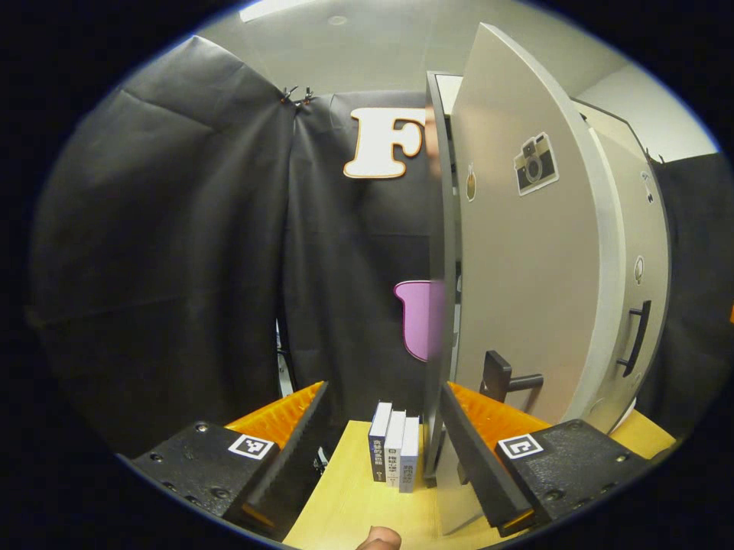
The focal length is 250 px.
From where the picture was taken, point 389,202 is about 65.6 centimeters away.
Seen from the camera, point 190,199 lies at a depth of 34.6 centimeters.
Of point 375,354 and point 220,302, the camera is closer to point 220,302.
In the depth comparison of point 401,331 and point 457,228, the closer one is point 457,228.
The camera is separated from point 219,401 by 37.1 centimeters.
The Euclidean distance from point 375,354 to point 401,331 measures 11.4 centimeters.
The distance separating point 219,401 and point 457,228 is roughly 56.9 centimeters.
